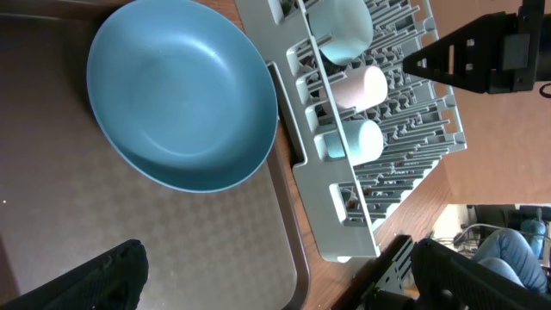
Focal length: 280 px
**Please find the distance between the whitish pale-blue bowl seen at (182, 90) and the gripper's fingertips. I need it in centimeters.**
27.4

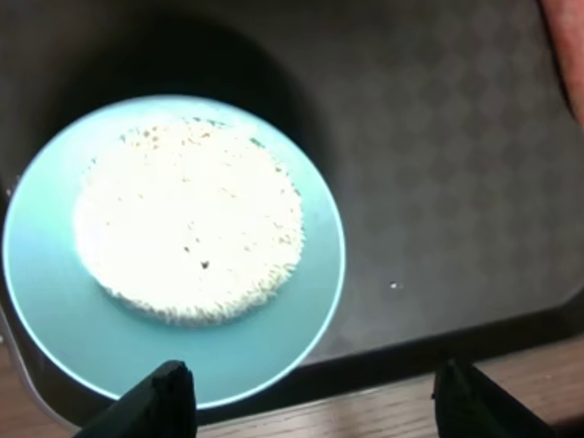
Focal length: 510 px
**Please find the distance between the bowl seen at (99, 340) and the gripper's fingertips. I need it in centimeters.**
14.2

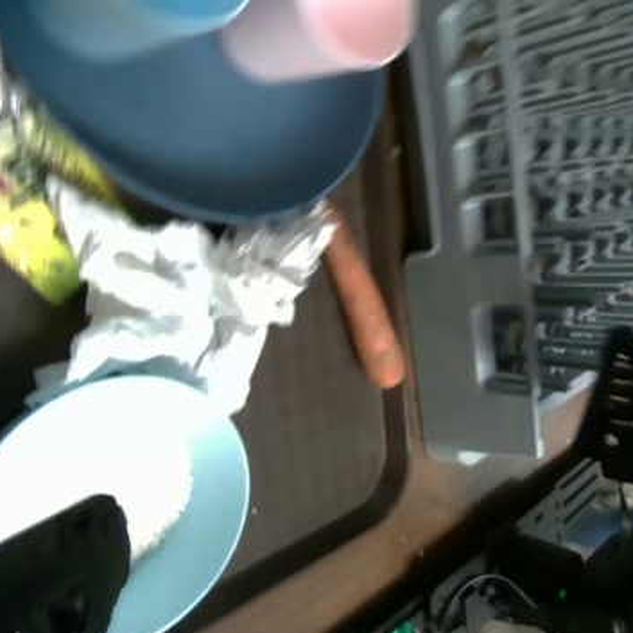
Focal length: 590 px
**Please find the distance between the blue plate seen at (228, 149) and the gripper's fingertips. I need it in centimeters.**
27.4

